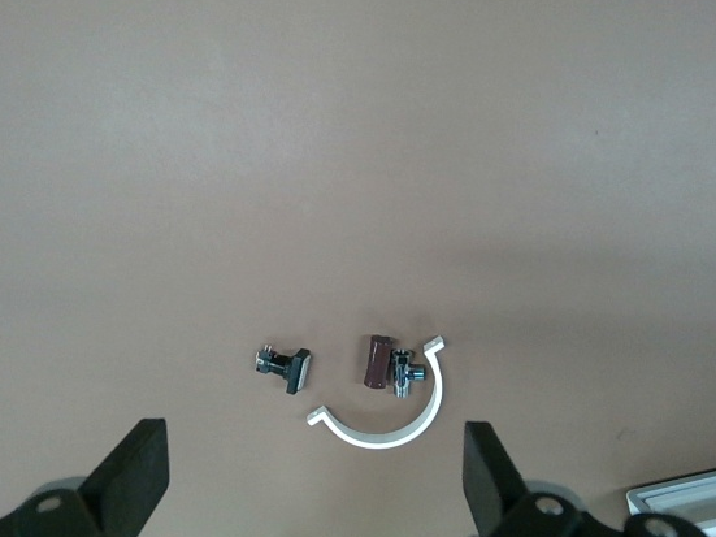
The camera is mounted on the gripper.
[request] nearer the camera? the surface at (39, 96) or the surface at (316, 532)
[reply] the surface at (39, 96)
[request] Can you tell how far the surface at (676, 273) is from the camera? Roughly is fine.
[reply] ~24 inches
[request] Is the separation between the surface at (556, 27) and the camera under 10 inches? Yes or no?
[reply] no
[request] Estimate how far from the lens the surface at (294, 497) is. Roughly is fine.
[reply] ~27 inches
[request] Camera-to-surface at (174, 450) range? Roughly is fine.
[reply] ~26 inches
